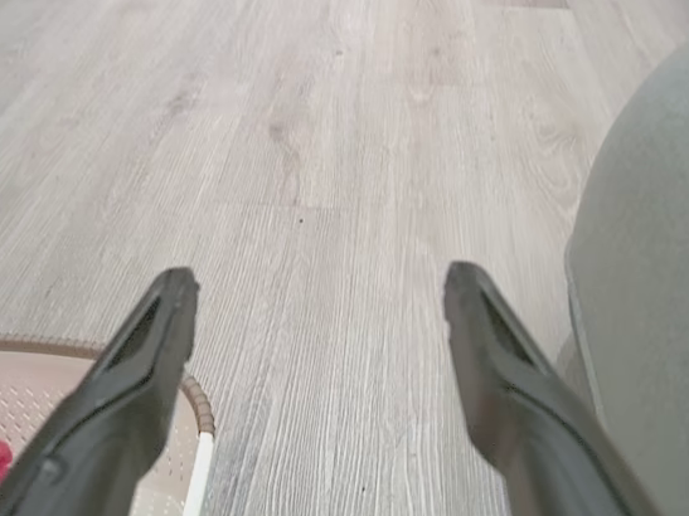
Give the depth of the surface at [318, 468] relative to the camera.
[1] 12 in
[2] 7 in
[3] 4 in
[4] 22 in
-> 4
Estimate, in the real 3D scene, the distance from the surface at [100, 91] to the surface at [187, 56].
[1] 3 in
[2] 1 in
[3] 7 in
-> 3
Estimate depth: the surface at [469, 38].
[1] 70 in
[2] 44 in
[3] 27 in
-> 2
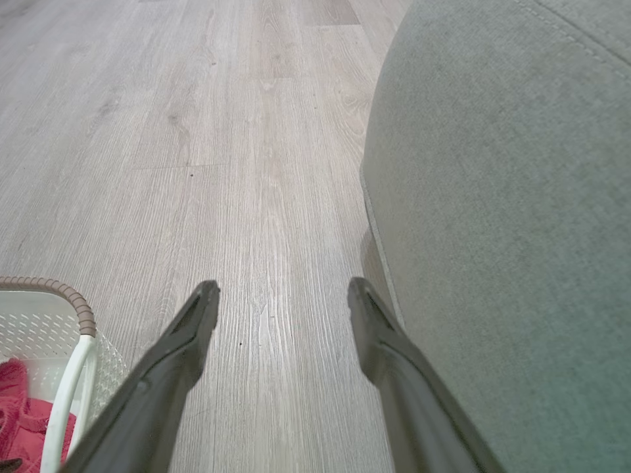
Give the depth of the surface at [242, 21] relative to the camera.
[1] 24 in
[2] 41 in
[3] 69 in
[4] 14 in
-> 2
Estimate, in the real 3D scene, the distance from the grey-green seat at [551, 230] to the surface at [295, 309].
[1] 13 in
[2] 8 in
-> 1
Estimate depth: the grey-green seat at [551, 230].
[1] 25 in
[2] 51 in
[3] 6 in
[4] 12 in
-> 3
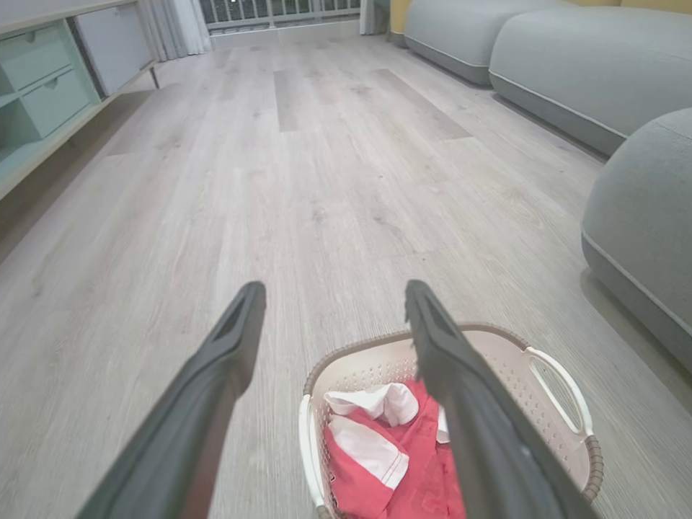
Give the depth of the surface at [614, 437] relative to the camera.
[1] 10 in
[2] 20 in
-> 2
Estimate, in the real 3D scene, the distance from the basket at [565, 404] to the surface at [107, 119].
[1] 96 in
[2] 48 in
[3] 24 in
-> 1
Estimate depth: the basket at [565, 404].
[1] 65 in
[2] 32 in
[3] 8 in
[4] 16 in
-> 4
